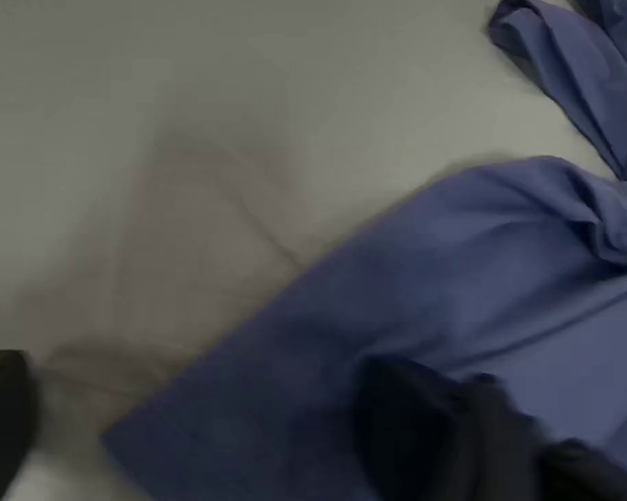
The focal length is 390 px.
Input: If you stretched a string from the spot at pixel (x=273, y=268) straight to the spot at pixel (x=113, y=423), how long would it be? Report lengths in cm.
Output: 5.9 cm
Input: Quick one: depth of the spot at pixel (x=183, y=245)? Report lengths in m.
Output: 0.102 m
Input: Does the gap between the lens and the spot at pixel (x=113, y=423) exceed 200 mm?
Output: No
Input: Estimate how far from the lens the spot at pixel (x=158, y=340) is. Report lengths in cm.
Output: 9.4 cm
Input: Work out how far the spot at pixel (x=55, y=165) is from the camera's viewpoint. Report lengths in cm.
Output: 9.8 cm
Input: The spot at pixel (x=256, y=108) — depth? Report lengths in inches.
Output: 4.7 in
